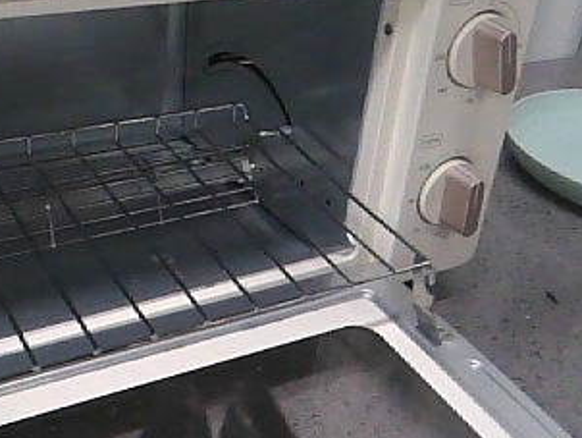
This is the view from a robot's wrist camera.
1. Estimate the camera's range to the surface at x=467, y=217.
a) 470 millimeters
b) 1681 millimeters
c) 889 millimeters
a) 470 millimeters
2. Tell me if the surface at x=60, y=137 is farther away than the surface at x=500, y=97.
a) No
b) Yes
b) Yes
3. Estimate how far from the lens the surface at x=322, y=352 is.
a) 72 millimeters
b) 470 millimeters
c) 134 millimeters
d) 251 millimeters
b) 470 millimeters
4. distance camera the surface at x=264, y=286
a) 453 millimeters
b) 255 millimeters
a) 453 millimeters
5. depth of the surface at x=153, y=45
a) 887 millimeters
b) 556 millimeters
b) 556 millimeters
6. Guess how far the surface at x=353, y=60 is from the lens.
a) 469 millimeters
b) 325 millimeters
a) 469 millimeters
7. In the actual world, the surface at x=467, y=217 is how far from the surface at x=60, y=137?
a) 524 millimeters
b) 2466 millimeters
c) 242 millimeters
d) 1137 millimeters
c) 242 millimeters
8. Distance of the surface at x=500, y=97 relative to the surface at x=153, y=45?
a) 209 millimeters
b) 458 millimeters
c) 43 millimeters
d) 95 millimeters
a) 209 millimeters
